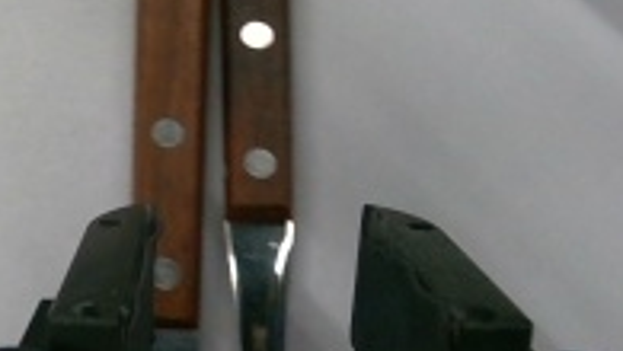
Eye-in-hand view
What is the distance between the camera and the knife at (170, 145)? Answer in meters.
0.134 meters.
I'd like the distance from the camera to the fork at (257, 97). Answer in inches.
5.4 inches.
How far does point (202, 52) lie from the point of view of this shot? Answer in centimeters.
14.1 centimeters.
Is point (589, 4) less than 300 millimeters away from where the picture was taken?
Yes.
